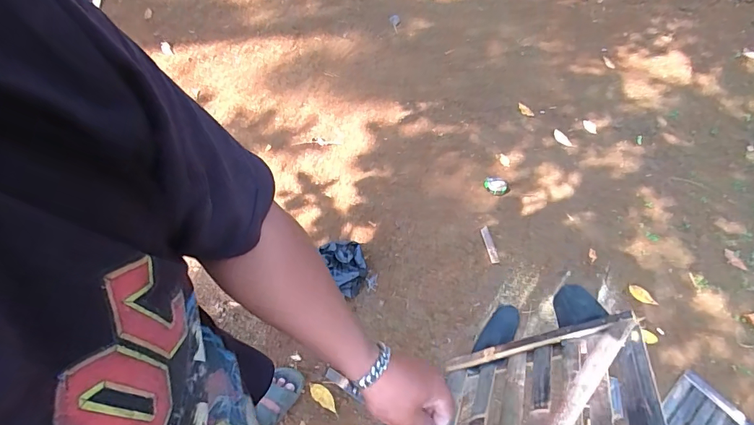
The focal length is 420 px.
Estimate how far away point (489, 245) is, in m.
1.498
